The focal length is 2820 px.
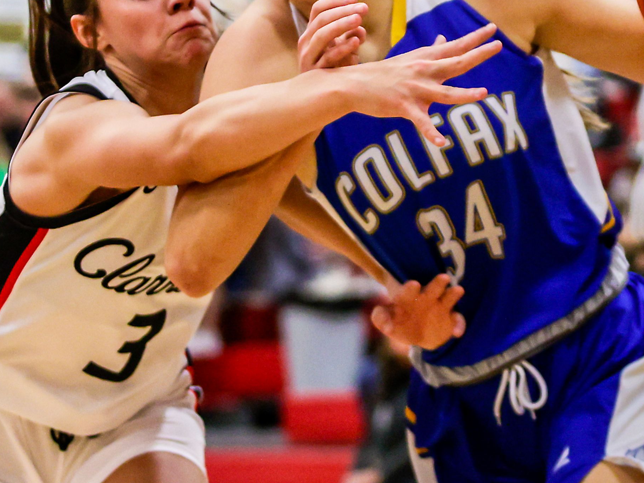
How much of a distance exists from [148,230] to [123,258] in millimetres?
74

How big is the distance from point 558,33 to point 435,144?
0.64m

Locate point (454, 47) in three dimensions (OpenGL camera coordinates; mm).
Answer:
(219, 322, -4673)

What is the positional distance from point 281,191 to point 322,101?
0.41 m

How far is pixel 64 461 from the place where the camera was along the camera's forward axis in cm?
568

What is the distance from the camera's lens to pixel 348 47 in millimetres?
4652

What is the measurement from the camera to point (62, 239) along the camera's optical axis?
5.44 m

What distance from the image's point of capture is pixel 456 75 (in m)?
4.71

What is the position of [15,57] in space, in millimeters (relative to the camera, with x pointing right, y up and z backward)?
(-2437, 1462, -22335)

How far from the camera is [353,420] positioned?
15.2 metres

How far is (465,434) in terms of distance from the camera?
5358mm

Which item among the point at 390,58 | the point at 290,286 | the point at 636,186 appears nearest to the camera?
the point at 390,58

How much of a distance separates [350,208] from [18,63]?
17.2m

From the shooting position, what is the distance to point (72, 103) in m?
5.25

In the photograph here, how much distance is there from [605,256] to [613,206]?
327 millimetres

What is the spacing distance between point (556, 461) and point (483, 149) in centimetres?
57

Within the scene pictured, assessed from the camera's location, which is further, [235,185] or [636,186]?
[636,186]

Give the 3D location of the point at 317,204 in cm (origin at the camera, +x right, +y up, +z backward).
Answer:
(-1, 7, -571)

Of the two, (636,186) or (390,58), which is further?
(636,186)

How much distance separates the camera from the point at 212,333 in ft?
58.8

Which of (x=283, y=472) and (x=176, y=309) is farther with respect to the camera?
(x=283, y=472)

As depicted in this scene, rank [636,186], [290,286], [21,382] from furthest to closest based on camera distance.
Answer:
[290,286], [636,186], [21,382]

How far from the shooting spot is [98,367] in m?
5.64
